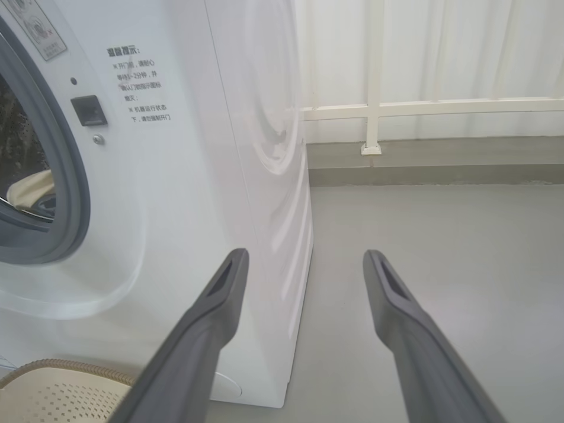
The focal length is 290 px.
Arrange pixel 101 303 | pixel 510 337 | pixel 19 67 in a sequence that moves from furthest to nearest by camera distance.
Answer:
pixel 510 337
pixel 101 303
pixel 19 67

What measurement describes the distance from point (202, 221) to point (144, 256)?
0.276 feet

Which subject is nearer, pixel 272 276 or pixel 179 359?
pixel 179 359

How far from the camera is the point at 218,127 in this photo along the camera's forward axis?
235 millimetres

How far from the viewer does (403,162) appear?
106.0cm

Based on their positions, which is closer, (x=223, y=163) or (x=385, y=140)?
(x=223, y=163)

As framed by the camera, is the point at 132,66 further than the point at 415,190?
No

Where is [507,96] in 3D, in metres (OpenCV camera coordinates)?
(0.791, -0.404, 0.991)

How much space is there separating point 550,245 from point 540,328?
298 millimetres

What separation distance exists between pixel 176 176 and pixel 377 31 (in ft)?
3.224

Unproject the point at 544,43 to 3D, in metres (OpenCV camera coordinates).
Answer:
(0.840, -0.541, 0.889)

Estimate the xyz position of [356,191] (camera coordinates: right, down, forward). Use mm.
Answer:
(272, -73, 1058)

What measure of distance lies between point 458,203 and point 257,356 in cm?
83.3

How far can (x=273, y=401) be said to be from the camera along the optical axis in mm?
420

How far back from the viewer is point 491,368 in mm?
453

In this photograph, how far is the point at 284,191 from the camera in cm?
45.5

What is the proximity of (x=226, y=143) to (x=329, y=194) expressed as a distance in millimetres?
851

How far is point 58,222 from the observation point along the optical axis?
312mm

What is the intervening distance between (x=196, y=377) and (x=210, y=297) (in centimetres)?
2.4

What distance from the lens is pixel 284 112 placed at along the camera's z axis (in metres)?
0.439

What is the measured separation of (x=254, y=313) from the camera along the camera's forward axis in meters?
0.314

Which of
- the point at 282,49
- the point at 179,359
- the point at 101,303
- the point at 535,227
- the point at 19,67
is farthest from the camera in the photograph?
the point at 535,227

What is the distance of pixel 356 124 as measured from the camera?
1.185 m
